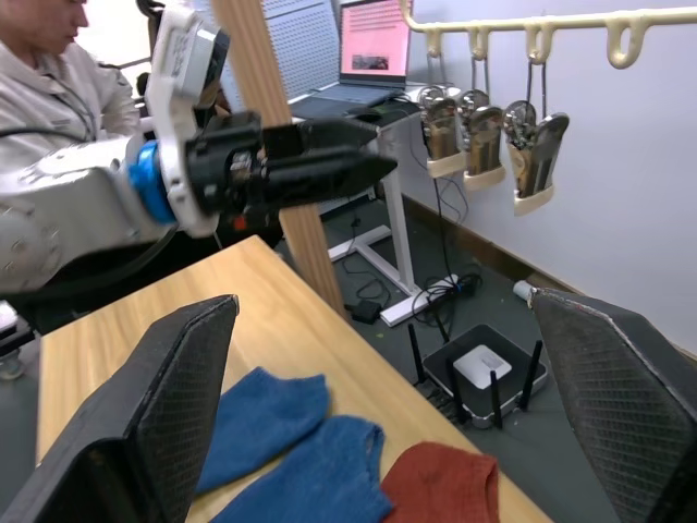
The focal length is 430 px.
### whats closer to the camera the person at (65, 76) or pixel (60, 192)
pixel (60, 192)

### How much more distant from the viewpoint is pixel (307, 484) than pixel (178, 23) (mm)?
81

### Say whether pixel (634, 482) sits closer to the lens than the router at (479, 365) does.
Yes.

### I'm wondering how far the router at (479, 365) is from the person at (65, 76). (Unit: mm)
1118

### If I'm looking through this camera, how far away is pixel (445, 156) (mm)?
240

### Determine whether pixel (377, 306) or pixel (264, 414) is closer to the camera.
pixel (264, 414)

